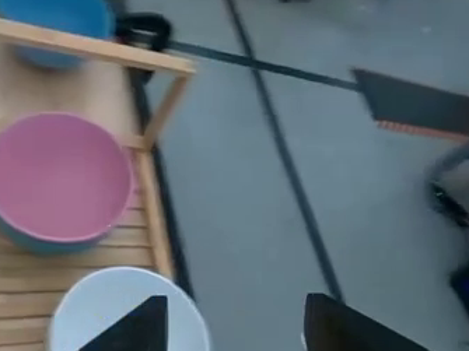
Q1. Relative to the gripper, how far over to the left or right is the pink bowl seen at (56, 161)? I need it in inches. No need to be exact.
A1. left by 6

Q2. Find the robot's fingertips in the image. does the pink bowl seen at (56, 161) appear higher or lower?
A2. higher

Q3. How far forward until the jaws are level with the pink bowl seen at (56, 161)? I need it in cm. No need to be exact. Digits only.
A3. 40

